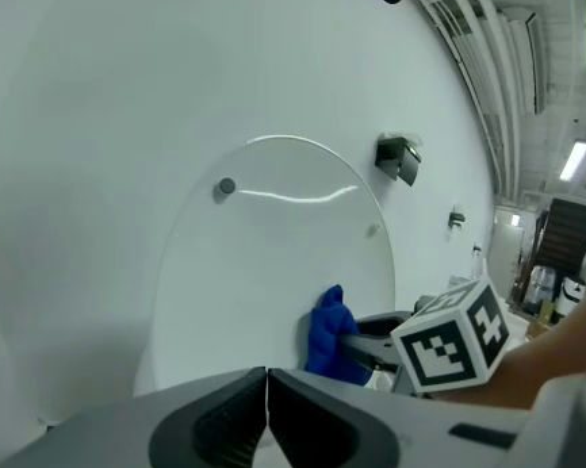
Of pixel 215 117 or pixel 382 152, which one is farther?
pixel 382 152

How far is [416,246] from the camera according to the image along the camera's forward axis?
43.31 inches

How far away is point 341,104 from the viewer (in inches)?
24.59

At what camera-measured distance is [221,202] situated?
0.18 m

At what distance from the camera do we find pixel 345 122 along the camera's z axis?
2.109 ft

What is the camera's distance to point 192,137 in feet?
1.28

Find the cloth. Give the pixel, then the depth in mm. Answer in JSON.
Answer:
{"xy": [329, 337], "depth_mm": 249}

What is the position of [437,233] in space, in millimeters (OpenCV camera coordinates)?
(1013, -33, 1318)

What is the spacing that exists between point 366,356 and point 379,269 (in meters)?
0.16

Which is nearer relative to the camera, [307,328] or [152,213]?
[307,328]

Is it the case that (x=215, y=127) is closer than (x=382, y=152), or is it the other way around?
(x=215, y=127)

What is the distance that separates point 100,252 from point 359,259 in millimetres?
482

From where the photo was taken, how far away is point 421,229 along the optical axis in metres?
1.11

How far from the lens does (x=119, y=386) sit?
317 mm

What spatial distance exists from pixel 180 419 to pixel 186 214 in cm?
14.2

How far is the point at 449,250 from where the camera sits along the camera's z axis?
160.4cm

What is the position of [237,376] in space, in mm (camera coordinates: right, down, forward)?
(-26, 69, 81)

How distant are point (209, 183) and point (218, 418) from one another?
0.548 ft
